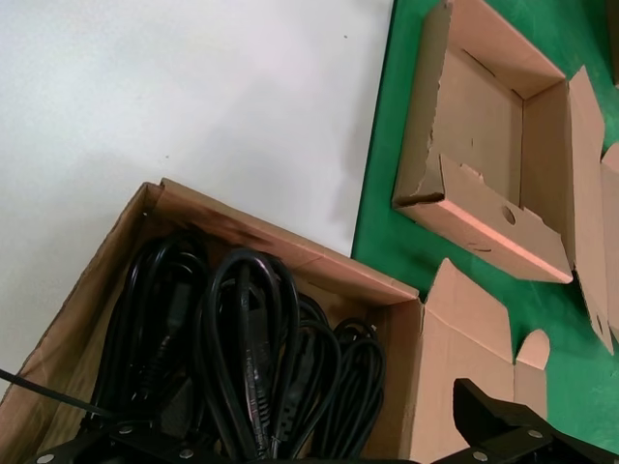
Looking at this photo, what's the depth of point [257, 130] in cm? Tell me briefly. -> The z-distance from the camera to point [257, 130] is 29.2cm.
Looking at this photo, what's the depth of point [545, 238] in cm? Tell me briefly. -> The z-distance from the camera to point [545, 238] is 34.3cm.
Looking at this photo, what's the depth of point [241, 190] in cm? Tell me briefly. -> The z-distance from the camera to point [241, 190] is 27.4cm.
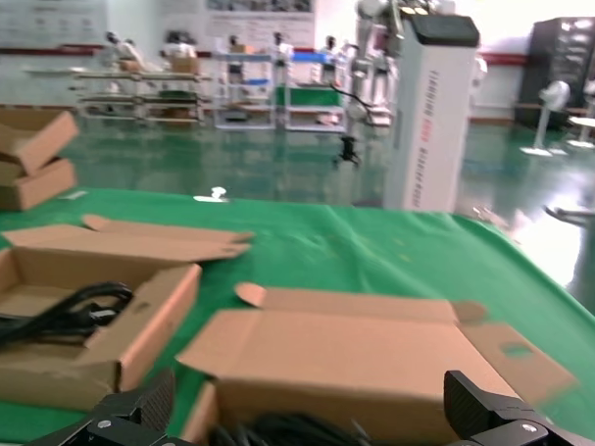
Looking at this photo, what's the depth of point [1, 276] in cm? Tell me briefly. -> The z-distance from the camera to point [1, 276] is 47.0cm.
Looking at this photo, what's the depth of point [419, 155] in cm? Tell me briefly. -> The z-distance from the camera to point [419, 155] is 150.2cm.
Looking at this photo, what's the depth of point [390, 199] in cm? Tell me briefly. -> The z-distance from the camera to point [390, 199] is 171.2cm.
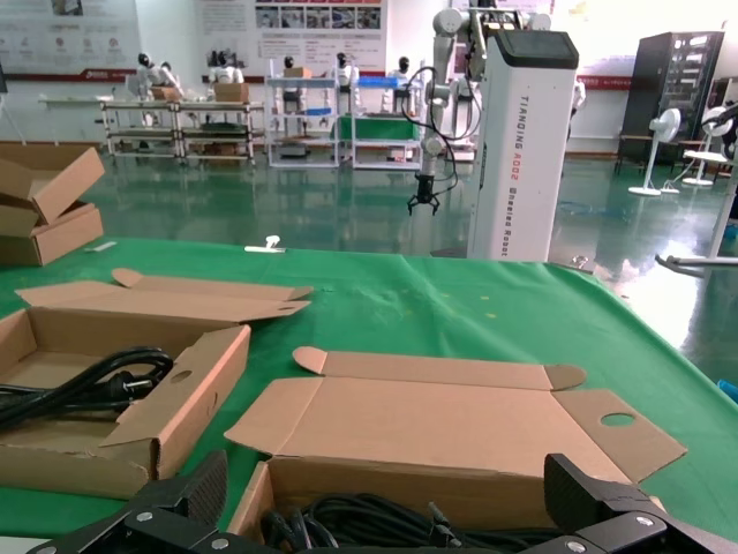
Looking at this photo, what's the depth of point [143, 413] in cm? Tell me briefly. -> The z-distance from the camera to point [143, 413] is 33.4cm.
Looking at this photo, what's the depth of point [206, 448] in cm? Tell me briefly. -> The z-distance from the camera to point [206, 448] is 37.4cm.
Looking at this photo, what's the depth of point [119, 296] in cm? Tell me briefly. -> The z-distance from the camera to point [119, 296] is 58.0cm.
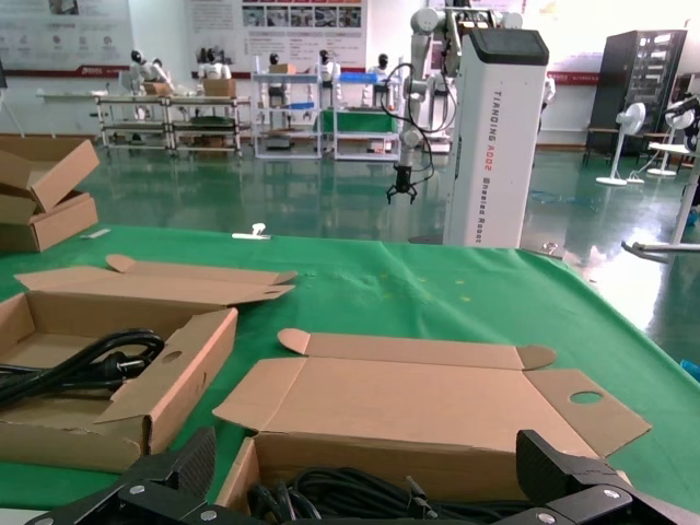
Looking at this photo, what's the depth of point [365, 88] in cm? Tell me briefly. -> The z-distance from the camera to point [365, 88] is 509.8cm.
Looking at this photo, what's the depth of point [146, 231] in cm? Tell me briefly. -> The z-distance from the camera to point [146, 231] is 84.4cm.
Looking at this photo, what's the depth of point [256, 307] in cm? Tell me briefly. -> The z-distance from the camera to point [256, 307] is 58.7cm.
